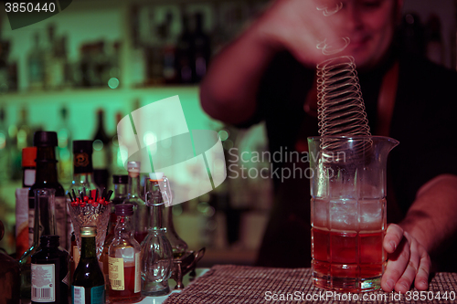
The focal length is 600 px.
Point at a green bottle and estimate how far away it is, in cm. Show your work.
Pixel: (88, 272)
Edge pixels: (88, 303), (89, 226)
Apparent size = √((89 − 88)² + (303 − 226)²) = 77 px
Real size ≈ 11.5 cm
Depth = focal length × real size ÷ apparent size = 600 × 11.5 ÷ 77 = 89.6 cm
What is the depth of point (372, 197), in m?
0.968
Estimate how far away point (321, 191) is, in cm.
99.3
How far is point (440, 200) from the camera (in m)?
1.347
